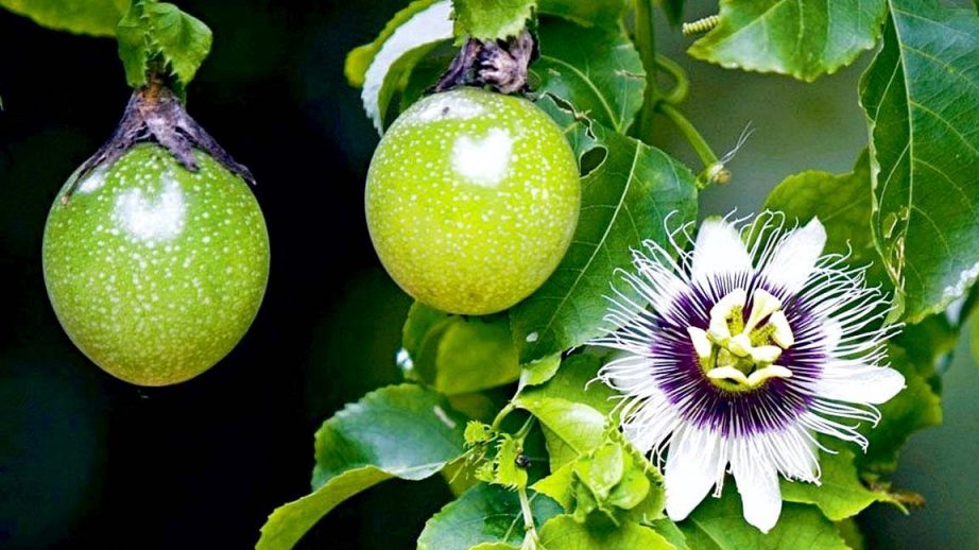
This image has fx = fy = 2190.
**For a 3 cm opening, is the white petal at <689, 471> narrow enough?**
Yep

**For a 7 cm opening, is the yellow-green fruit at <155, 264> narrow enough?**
Yep

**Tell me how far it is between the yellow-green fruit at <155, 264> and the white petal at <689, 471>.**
13.4 cm

